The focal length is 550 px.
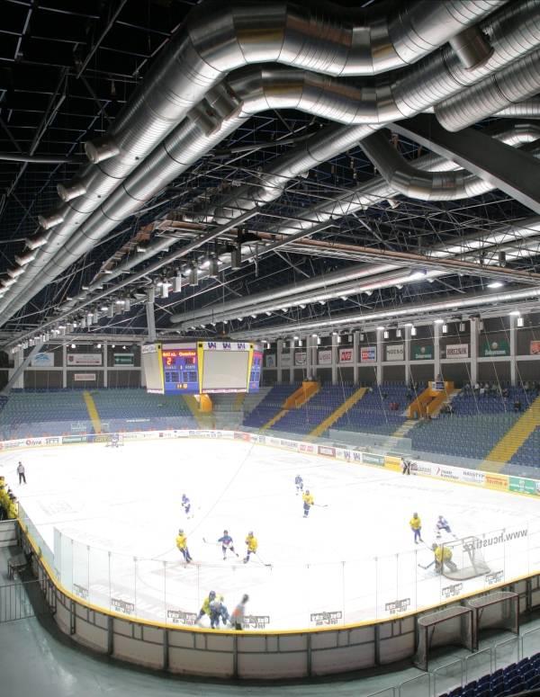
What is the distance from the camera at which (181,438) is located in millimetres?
48344

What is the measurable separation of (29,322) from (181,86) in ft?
125

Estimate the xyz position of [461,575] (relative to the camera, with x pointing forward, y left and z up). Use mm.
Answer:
(12328, -4285, -5082)

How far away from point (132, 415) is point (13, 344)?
40.7 ft

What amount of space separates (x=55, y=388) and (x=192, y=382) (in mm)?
37487

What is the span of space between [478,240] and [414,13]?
45.0ft

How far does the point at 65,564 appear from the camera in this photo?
1229 centimetres

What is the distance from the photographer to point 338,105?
282 inches

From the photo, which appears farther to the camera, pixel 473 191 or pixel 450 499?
pixel 450 499

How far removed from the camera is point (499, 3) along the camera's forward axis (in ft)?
14.8

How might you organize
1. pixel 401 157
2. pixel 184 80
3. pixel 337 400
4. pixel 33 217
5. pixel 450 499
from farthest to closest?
pixel 337 400 > pixel 450 499 > pixel 33 217 > pixel 401 157 > pixel 184 80

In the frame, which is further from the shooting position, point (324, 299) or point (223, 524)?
point (324, 299)

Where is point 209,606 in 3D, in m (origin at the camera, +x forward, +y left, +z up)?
(10.93, 1.21, -5.13)

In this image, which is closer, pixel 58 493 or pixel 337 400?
pixel 58 493

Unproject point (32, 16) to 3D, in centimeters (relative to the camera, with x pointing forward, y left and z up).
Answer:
(798, 344, 482)

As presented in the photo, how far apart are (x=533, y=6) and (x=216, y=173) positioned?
974 cm

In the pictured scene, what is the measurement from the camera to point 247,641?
10.5m

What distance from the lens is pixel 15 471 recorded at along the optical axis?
31.4 m

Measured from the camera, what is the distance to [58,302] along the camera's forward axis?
31.4 m

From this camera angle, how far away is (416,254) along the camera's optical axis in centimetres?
1850

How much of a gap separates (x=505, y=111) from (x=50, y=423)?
4079cm

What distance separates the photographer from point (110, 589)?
11.4m

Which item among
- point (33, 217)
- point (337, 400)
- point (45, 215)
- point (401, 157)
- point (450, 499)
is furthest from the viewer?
point (337, 400)
